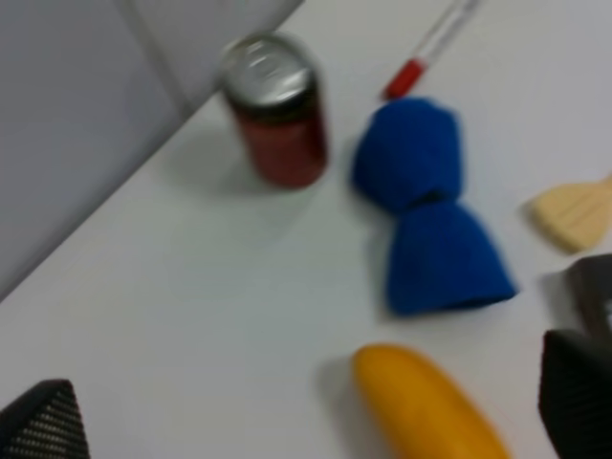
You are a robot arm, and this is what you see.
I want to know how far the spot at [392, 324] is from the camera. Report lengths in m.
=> 0.411 meters
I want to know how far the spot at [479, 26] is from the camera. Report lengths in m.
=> 0.528 meters
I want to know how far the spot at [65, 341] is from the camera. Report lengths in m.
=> 0.407 meters
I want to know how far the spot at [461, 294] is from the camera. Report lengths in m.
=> 0.375 meters
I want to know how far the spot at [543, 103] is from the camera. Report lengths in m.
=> 0.488 meters
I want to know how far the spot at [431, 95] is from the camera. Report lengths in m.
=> 0.497 meters
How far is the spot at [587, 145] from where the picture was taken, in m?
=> 0.467 meters
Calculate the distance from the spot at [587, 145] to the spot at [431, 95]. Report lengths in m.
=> 0.130 meters
